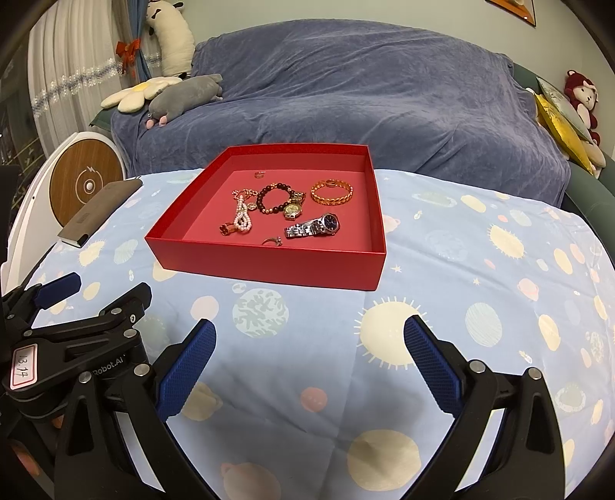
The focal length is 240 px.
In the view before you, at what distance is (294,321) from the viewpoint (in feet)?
0.64

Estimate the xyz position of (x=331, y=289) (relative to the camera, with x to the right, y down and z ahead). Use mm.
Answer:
(22, 37, 217)

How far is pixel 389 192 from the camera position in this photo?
0.33 metres

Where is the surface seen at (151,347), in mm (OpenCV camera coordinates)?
(-147, 92, 173)

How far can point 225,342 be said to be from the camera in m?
0.18

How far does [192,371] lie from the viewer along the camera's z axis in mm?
77

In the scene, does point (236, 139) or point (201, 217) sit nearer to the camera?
point (201, 217)

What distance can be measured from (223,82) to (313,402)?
153.2cm

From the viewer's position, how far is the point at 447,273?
21.8cm

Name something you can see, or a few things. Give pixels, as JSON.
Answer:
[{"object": "dark bead bracelet", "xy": [274, 198]}]

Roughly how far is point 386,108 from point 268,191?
66.4cm

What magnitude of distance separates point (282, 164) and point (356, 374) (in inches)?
13.29

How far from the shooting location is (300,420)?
0.14 m

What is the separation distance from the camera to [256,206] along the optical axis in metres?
0.32

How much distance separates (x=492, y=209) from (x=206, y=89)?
1.31 m

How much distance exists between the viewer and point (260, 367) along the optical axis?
0.17 meters

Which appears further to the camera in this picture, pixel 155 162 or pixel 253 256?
pixel 155 162

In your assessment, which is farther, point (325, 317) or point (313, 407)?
point (325, 317)
